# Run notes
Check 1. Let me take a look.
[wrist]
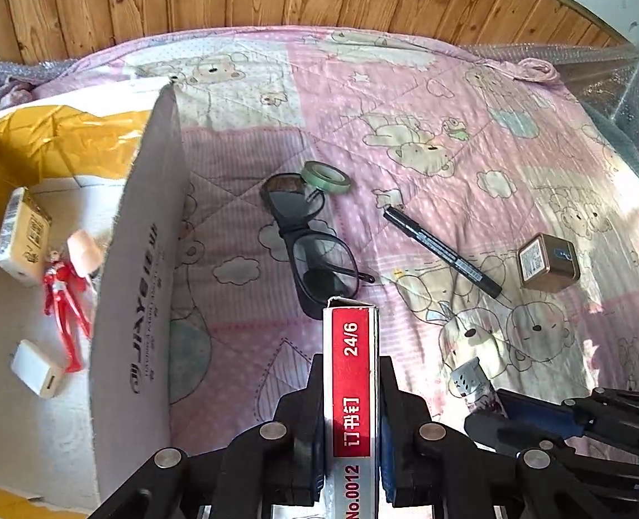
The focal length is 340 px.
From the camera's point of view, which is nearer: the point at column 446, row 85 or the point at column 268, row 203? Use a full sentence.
Of the point at column 446, row 85 and the point at column 268, row 203, the shallower in depth is the point at column 268, row 203.
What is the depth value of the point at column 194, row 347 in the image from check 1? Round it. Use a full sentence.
From where the picture was taken, the point at column 194, row 347 in the image from check 1 is about 24 centimeters away.
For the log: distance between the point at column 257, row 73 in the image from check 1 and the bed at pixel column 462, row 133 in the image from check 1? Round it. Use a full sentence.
From the point at column 257, row 73 in the image from check 1 to the bed at pixel column 462, row 133 in the image from check 1 it is 29 centimeters.
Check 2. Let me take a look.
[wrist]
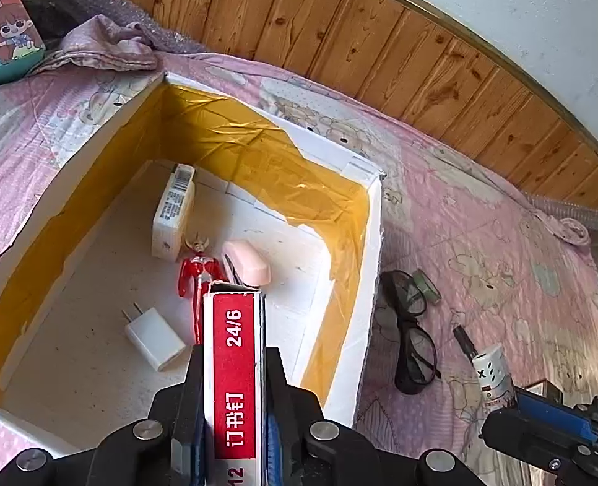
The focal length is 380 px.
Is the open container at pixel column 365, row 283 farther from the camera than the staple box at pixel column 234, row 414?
Yes.
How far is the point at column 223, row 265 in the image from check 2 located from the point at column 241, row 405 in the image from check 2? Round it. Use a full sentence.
A string stretched from the point at column 223, row 265 in the image from check 2 to the point at column 241, row 405 in the image from check 2 would measure 28 centimeters.
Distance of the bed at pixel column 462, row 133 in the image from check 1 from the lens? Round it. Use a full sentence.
The range from the camera to the bed at pixel column 462, row 133 in the image from check 1 is 41 centimeters.
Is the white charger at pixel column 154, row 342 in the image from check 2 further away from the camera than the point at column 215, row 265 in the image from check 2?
No.
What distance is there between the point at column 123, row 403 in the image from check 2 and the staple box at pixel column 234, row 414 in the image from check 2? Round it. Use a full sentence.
A straight line from the point at column 123, row 403 in the image from check 2 to the staple box at pixel column 234, row 414 in the image from check 2 would be 22 centimeters long.
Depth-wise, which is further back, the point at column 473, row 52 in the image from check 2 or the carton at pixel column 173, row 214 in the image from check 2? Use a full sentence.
Of the point at column 473, row 52 in the image from check 2 and the carton at pixel column 173, row 214 in the image from check 2, the one with the larger depth is the point at column 473, row 52 in the image from check 2.
